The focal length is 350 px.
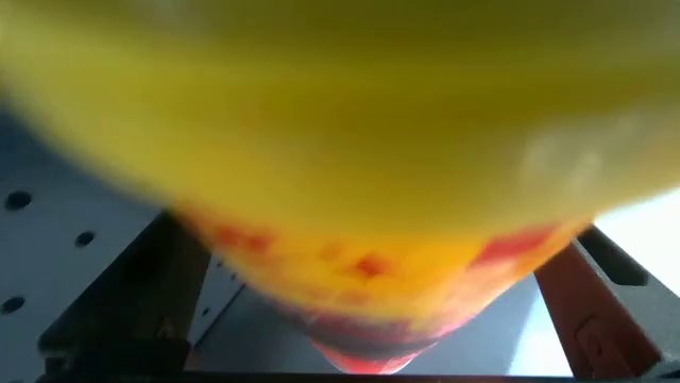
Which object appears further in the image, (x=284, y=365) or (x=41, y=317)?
(x=284, y=365)

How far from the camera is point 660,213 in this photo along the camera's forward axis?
24.3 centimetres

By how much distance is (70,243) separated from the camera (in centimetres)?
10.9

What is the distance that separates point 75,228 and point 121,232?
1.5 centimetres

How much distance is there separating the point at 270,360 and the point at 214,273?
0.060 m

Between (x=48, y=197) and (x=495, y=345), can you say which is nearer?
(x=48, y=197)

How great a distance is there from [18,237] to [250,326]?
0.129 m

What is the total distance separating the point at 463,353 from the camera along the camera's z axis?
0.194 meters

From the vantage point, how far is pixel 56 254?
10.7cm

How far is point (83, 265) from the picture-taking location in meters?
0.115

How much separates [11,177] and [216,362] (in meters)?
0.142

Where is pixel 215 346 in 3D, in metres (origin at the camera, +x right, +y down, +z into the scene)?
(-0.072, 0.085, 0.196)

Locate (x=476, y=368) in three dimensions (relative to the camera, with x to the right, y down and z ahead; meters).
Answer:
(0.074, 0.095, 0.191)

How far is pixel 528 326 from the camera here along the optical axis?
0.664 ft

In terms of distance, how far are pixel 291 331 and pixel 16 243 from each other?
139 mm

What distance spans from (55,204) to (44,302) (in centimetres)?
3.3

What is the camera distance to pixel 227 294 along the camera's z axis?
0.202m

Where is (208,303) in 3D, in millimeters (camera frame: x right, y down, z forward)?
(-73, 59, 189)

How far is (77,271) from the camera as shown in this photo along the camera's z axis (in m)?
0.114

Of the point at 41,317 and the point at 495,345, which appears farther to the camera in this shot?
the point at 495,345

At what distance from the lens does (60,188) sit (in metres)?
0.102
